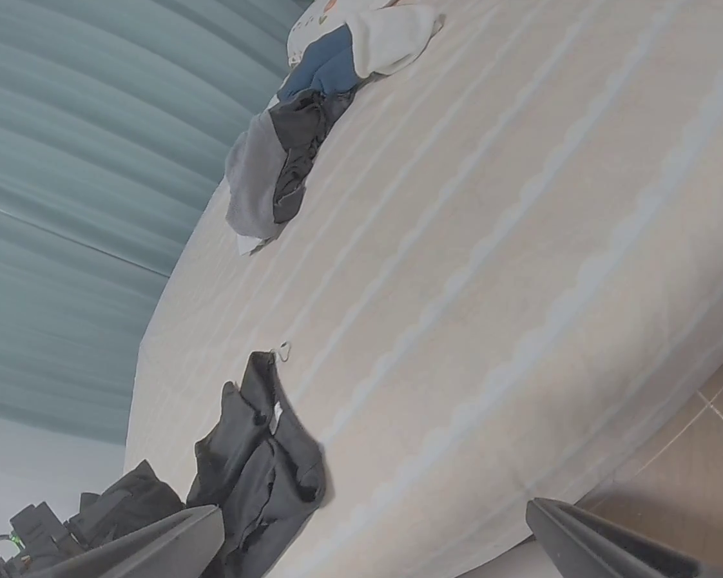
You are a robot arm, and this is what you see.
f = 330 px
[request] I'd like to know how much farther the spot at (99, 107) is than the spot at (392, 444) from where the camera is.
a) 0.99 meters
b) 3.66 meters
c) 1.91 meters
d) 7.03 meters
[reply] a) 0.99 meters
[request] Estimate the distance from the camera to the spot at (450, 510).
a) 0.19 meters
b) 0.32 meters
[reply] a) 0.19 meters
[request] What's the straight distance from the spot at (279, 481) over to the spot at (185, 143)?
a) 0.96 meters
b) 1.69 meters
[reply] b) 1.69 meters
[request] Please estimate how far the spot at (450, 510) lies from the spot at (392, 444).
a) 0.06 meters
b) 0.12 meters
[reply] a) 0.06 meters
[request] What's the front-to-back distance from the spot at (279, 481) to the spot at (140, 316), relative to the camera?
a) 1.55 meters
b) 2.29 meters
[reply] a) 1.55 meters
